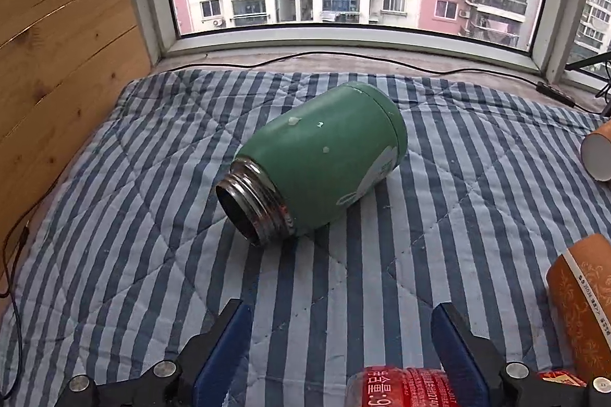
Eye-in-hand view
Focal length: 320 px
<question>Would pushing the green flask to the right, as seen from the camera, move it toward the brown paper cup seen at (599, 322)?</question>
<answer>yes</answer>
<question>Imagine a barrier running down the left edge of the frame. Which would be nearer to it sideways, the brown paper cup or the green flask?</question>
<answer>the green flask</answer>
